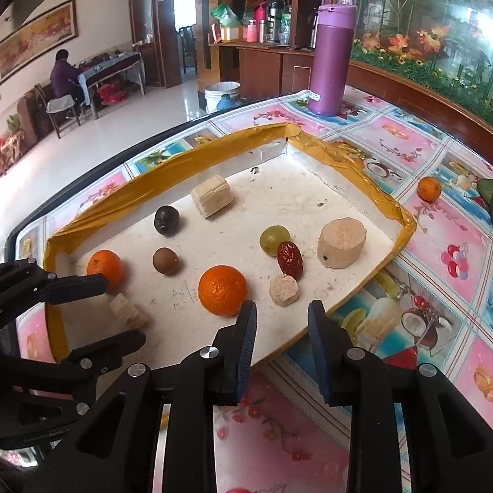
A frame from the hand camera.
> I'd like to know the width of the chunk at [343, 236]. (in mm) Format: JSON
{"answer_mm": 34}
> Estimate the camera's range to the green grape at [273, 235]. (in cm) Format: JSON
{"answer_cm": 19.1}
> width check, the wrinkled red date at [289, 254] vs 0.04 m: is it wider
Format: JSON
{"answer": false}
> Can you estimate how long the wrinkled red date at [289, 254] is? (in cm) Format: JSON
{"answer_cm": 2.7}
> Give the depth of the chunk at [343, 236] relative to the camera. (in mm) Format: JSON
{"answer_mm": 180}
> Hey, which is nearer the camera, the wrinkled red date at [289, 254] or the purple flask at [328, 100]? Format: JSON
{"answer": "wrinkled red date"}
